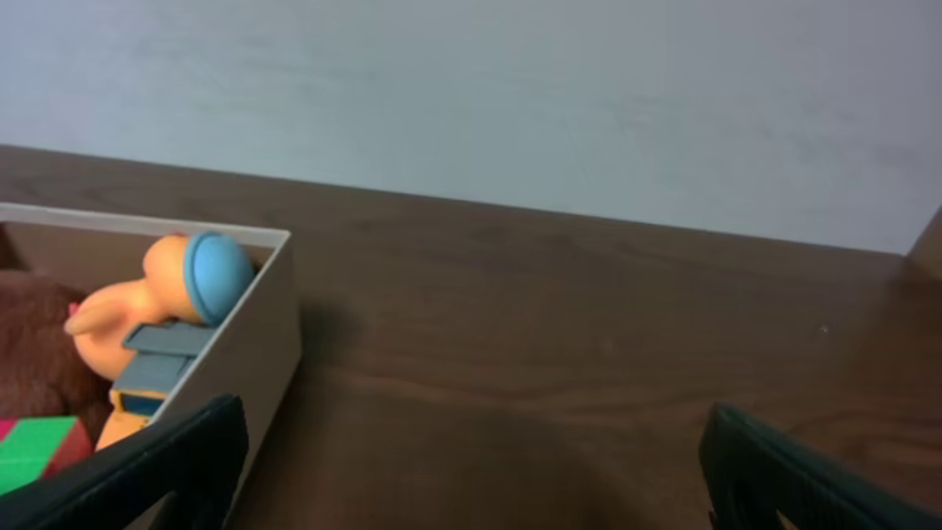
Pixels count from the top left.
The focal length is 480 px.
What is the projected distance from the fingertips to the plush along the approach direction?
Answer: roughly 11.1 cm
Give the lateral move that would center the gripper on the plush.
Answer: left by 20.4 cm
